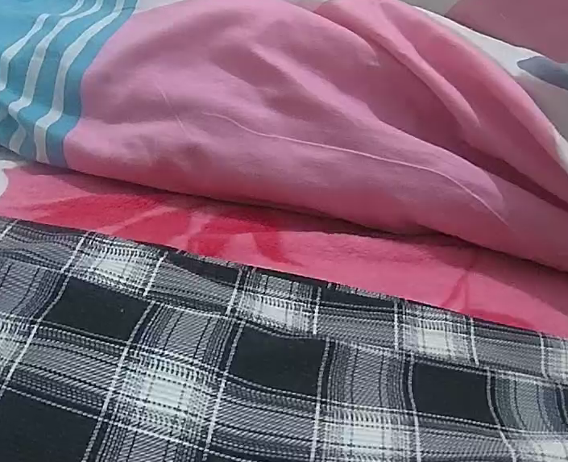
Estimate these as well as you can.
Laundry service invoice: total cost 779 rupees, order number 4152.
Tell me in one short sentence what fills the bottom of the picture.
It is a piece of black, grey and white plaid fabric.

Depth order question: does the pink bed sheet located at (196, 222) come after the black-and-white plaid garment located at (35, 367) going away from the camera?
Yes.

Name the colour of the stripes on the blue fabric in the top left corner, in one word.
White

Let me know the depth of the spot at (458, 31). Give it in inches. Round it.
12

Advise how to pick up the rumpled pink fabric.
Pinch a raised fold and lift gently.

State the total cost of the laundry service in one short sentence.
The laundry service costs 779 rupees in total.

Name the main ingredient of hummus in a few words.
Chickpeas

